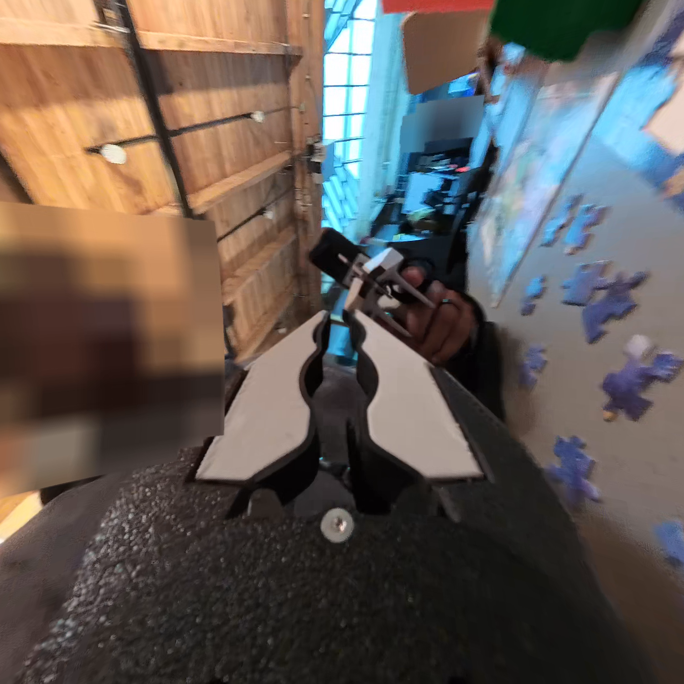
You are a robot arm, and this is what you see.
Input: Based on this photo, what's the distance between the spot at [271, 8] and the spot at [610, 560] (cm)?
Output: 560.4 cm
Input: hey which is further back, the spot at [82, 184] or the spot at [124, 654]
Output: the spot at [82, 184]
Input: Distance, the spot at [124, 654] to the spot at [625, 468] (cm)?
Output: 17.0 cm
